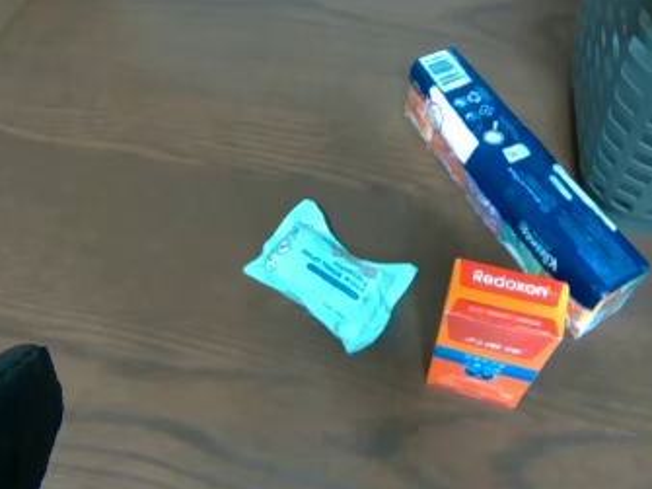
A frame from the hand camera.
1. Please say which is closer to the gripper's fingertips: the teal packet or the orange Redoxon box at column 505, row 312.
orange Redoxon box
2. The blue box at column 561, row 238 is the target. Which way does the teal packet have to move in the image to reach it, right or left?
right
3. To land on the blue box at column 561, row 238, should the orange Redoxon box at column 505, row 312 move up or down on screen?
up
4. Assess: does a 6.1 inches forward motion of the gripper leave the fingertips short of the blue box at column 561, row 238?
yes
